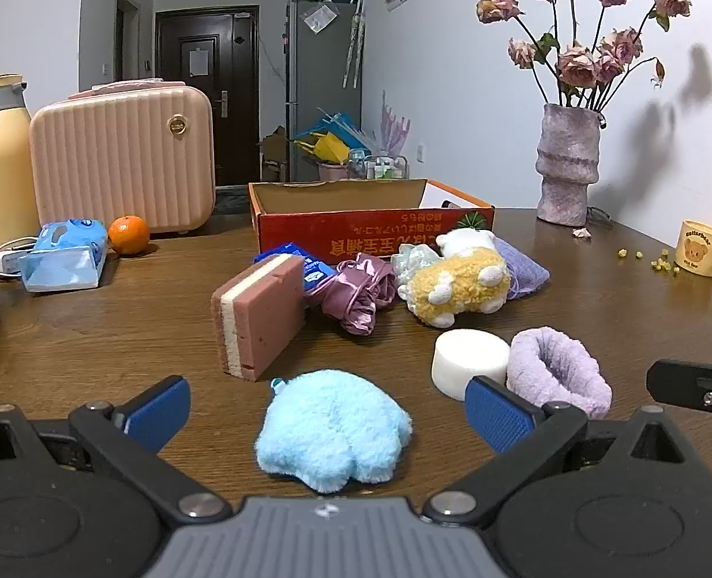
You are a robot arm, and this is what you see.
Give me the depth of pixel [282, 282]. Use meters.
The camera is 0.344 meters from pixel [282, 282].
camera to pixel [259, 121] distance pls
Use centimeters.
Looks like 459.1 centimeters.
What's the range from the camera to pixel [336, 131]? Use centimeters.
276.5 centimeters, roughly.
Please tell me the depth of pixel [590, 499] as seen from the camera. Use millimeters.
The camera is 57 millimeters from pixel [590, 499].
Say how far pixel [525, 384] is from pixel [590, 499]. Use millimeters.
Roughly 216 millimeters in a straight line.
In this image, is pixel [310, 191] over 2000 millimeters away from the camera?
nope
